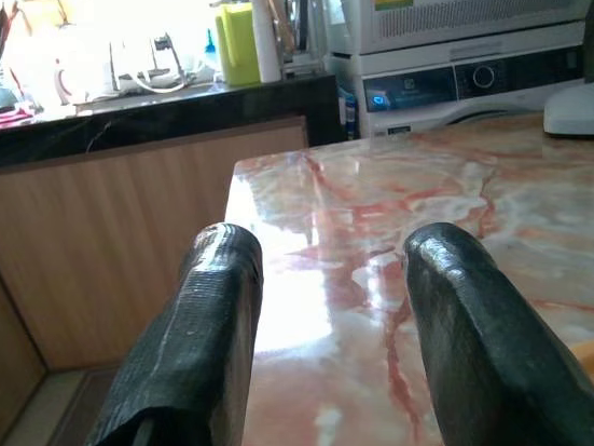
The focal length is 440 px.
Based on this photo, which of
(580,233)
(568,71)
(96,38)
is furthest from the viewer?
(96,38)

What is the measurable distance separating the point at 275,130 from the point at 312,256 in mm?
754

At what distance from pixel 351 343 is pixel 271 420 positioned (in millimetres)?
84

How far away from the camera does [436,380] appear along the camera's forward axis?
0.084 m

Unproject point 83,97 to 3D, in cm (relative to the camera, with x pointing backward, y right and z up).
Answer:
(-150.4, -73.1, 42.9)

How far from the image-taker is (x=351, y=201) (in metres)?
0.581

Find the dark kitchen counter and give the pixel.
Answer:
(151, 109)

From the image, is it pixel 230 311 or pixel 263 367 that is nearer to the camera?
pixel 230 311

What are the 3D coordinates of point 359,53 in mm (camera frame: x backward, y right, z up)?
(-1026, 148, 400)

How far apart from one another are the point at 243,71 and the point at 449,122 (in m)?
0.554

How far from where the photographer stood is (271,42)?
111.3cm

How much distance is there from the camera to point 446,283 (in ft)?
0.269

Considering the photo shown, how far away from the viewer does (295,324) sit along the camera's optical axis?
1.162ft

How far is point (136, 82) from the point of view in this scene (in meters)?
1.499

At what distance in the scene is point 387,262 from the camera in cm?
42.1

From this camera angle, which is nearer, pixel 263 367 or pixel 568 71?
pixel 263 367

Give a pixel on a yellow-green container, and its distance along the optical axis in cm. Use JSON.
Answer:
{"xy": [238, 43], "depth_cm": 113.1}

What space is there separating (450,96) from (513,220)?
66.3 cm

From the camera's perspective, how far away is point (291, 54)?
1159mm
